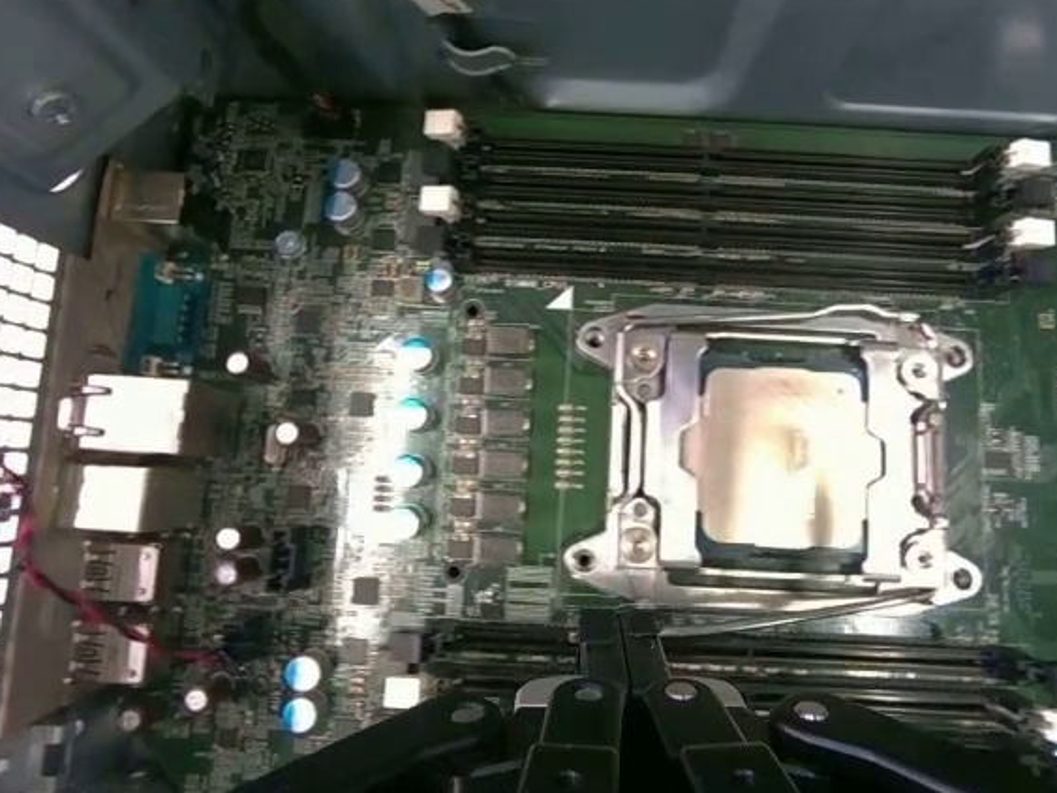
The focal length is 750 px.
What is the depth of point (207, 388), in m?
0.173
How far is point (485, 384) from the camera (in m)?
0.186
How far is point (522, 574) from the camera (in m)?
0.184
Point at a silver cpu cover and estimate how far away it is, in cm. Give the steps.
Location: (776, 436)
Edges: (770, 315), (772, 610)
Size in the image = sqrt((772 - 770)**2 + (610 - 315)**2) = 295 px
Real size ~ 7.3 cm
Depth = focal length * real size / size in the image = 750 * 7.3 / 295 = 18.6 cm
